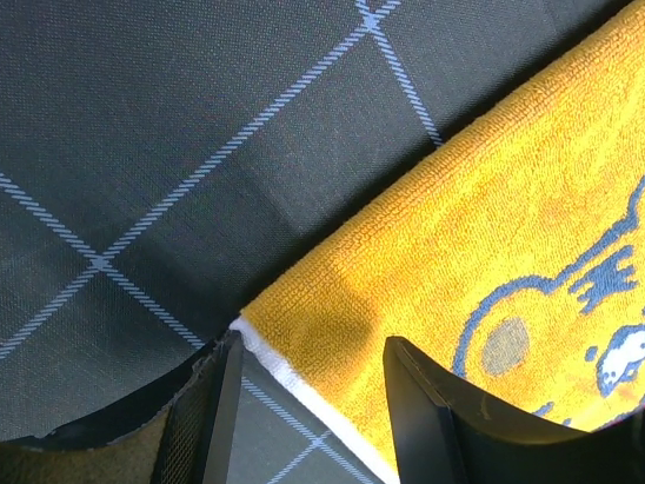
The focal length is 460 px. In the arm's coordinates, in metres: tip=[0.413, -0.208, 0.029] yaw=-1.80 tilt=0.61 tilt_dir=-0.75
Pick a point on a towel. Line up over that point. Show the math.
Towel: at (529, 256)
Going straight down, the gripper lands at: (305, 333)
Gap right in the image: about 0.089 m
Gap up in the image: about 0.019 m
Image right, in the arm's axes = (cos(yaw), sin(yaw)) = (cos(-1.80), sin(-1.80)) = (-0.227, -0.974)
Image up, in the arm's axes = (-sin(yaw), cos(yaw)) = (0.974, -0.227)
Move = gap right * image right + gap up * image up = 0.089 * (-0.227, -0.974) + 0.019 * (0.974, -0.227) = (-0.002, -0.091) m
Goal = tip + move = (0.413, -0.208) + (-0.002, -0.091) = (0.411, -0.299) m
Distance to move = sqrt((-0.002)^2 + (-0.091)^2) = 0.091 m
Already lined up (within 0.02 m)? 0.091 >= 0.02, so no
